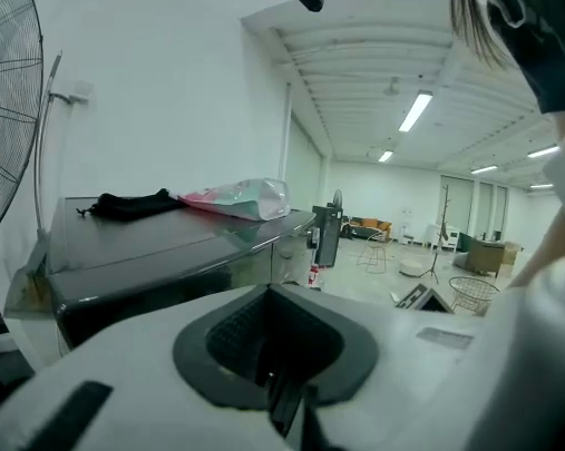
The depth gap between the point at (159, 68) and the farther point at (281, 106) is 1.27 m.
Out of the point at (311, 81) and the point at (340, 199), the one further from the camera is the point at (340, 199).
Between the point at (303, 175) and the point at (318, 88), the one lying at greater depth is the point at (303, 175).
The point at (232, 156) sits 1.17 m from the camera.
